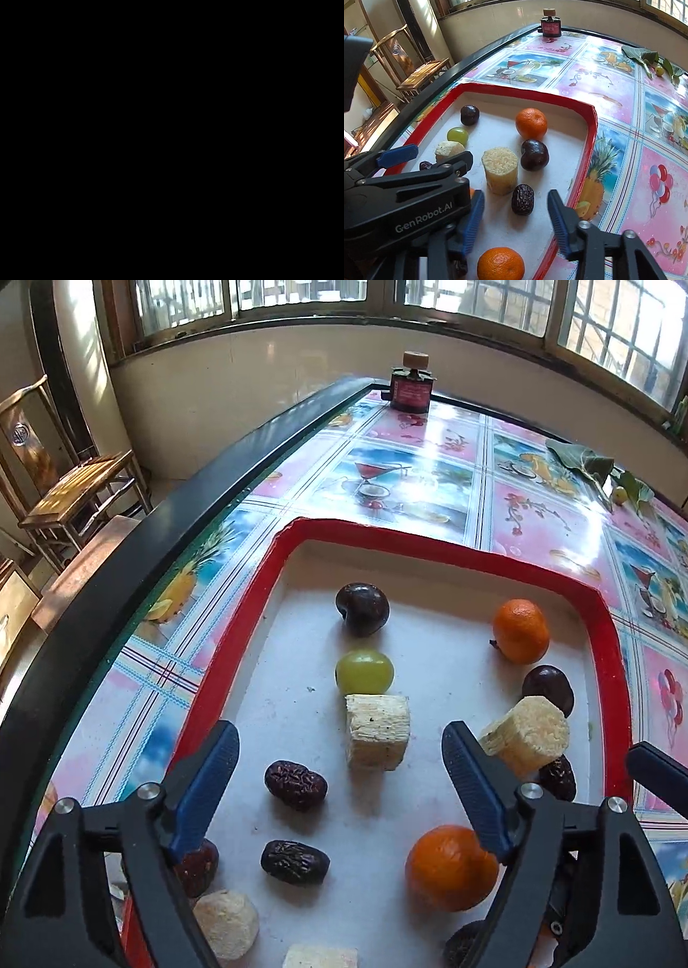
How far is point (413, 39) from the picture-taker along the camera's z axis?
1.099m

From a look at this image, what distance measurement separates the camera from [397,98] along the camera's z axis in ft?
4.908

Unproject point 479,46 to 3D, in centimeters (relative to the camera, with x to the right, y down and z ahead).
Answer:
(-37.6, -98.4, 145.8)

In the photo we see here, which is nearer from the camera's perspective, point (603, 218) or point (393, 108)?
point (603, 218)

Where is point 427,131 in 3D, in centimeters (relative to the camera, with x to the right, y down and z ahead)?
(-12.3, -1.4, 19.9)

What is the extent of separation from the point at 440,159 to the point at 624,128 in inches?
8.52

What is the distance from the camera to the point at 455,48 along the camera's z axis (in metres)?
1.580

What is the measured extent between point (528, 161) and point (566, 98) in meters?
0.083

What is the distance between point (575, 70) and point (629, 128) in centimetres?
14.5

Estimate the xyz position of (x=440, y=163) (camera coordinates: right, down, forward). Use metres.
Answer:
(-0.055, 0.016, 0.107)

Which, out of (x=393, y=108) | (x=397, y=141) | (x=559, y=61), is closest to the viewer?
(x=397, y=141)

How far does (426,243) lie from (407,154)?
0.131 meters

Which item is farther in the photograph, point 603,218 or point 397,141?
point 397,141

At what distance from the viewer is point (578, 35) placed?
1.243 feet

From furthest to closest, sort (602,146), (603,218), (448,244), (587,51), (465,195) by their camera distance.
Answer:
1. (587,51)
2. (602,146)
3. (603,218)
4. (465,195)
5. (448,244)

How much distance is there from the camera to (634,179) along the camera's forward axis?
128 millimetres

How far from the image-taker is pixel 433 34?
4.059ft

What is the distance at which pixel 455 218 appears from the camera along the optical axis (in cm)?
7.5

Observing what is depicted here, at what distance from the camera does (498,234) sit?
121mm

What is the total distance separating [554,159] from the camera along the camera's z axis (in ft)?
0.512

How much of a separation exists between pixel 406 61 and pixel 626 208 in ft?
5.497

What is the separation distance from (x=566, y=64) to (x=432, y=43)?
5.407ft

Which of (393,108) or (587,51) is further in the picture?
(393,108)
